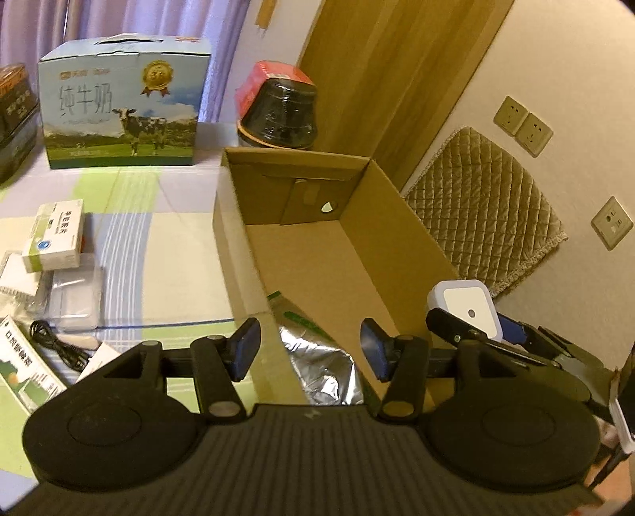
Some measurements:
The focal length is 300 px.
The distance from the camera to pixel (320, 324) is thirty-six centimetres.
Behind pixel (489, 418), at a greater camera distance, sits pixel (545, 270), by fifty centimetres.
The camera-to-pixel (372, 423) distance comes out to six centimetres.
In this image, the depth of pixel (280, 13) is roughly sixty-one centimetres.
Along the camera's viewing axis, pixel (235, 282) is twenty-nine centimetres out.
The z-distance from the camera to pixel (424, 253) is thirty-four centimetres.
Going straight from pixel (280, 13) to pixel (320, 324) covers seventy-nine centimetres.
